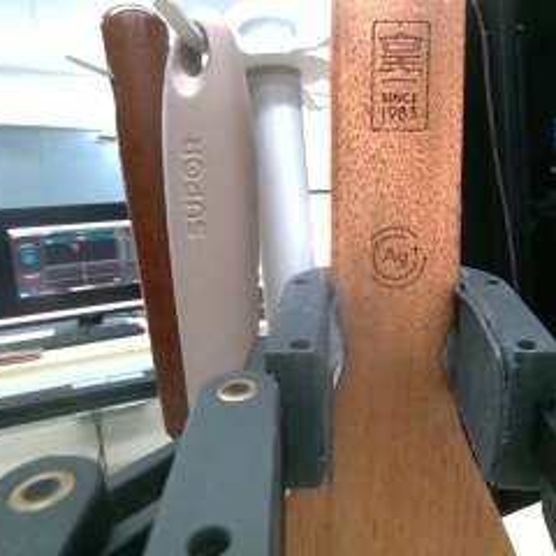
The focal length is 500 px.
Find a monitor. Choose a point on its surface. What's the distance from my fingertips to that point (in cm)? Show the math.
Where the fingertips would meet: at (389, 311), depth ~ 11.4 cm
Monitor: at (49, 272), depth ~ 152.0 cm
Ahead = object depth - fingertip depth = 152.0 - 11.4 = 140.6 cm
Right of the fingertips ~ -91.1 cm
Down from the fingertips ~ -2.6 cm
Straight-line distance = sqrt(ahead**2 + right**2 + down**2) = sqrt(140.6**2 + (-91.1)**2 + (-2.6)**2) = 167.6 cm
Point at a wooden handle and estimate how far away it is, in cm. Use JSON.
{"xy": [135, 31], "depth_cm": 12.5}
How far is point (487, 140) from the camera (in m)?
1.370
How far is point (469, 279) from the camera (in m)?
0.105
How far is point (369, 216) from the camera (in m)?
0.100
